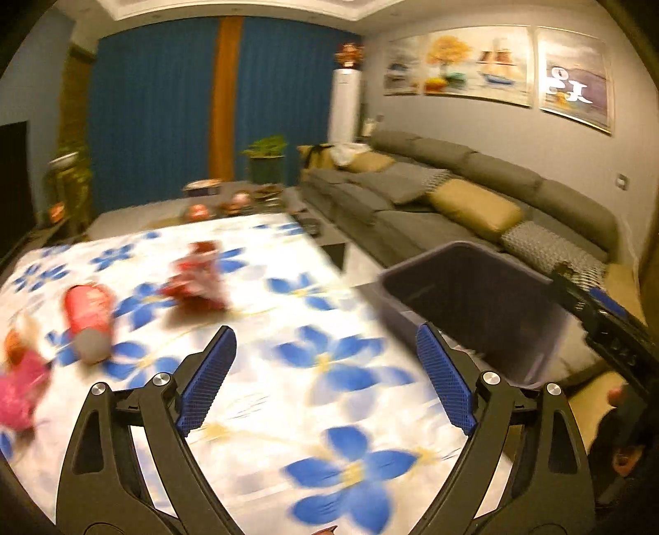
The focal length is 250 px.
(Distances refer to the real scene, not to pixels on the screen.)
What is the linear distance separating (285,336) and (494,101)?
224.6 cm

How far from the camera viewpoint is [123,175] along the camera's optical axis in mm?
2149

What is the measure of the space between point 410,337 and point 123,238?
568 millimetres

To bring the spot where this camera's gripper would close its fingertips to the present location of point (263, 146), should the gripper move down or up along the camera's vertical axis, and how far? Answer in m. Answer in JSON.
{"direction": "up", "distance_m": 0.669}

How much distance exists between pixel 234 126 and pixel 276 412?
3.16 meters

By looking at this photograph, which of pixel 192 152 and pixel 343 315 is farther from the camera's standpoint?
pixel 192 152

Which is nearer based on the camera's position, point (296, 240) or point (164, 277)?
point (164, 277)

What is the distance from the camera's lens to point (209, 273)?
25.0 centimetres

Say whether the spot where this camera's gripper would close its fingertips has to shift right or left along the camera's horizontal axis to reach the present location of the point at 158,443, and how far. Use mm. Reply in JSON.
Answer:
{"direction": "left", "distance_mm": 43}

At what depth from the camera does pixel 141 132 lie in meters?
2.04

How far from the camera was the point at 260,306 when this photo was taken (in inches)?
11.61

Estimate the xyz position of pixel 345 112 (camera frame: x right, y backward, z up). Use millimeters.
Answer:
(237, -2769, 1896)

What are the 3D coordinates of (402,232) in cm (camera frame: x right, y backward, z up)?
(41.4, -133.6, 16.4)

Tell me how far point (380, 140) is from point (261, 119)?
1.47 m

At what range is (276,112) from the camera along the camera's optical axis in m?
2.69

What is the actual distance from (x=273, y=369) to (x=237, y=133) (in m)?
3.11

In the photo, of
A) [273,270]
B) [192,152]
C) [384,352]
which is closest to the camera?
[384,352]

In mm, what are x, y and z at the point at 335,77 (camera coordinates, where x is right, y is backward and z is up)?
(110, -2626, 2419)

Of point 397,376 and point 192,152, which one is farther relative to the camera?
point 192,152

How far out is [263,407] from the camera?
0.598 feet

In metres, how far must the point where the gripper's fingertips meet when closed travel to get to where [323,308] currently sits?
0.17

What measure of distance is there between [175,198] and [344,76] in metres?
2.61

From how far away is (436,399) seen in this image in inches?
7.70

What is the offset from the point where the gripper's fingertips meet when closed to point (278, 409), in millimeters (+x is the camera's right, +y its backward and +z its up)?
(-40, -52, -89)

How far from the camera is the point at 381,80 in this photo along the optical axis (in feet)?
8.10

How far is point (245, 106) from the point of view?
2.49m

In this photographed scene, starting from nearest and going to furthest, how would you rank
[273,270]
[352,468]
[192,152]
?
1. [352,468]
2. [273,270]
3. [192,152]
